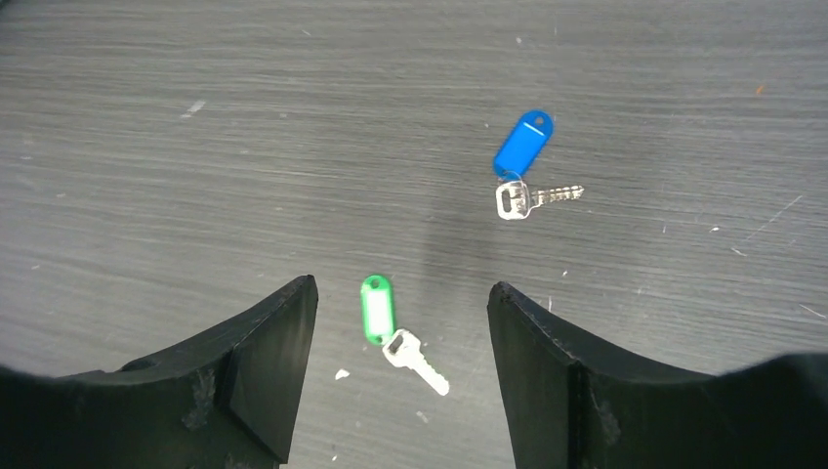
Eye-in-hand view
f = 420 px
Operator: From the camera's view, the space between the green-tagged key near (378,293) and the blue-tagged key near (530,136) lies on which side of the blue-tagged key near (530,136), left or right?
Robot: Left.
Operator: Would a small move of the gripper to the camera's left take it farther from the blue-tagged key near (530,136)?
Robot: Yes.
